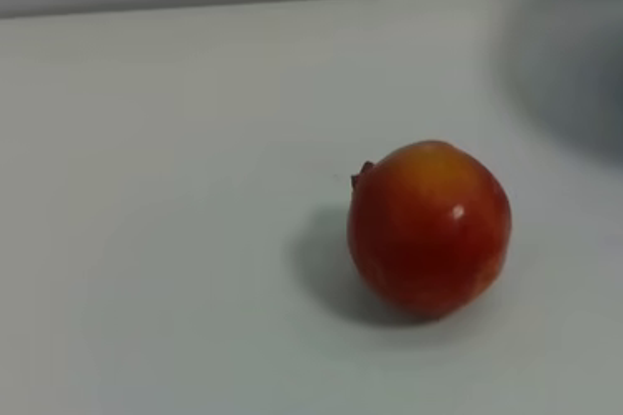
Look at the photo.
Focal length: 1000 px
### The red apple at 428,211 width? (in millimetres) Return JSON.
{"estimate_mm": 71}

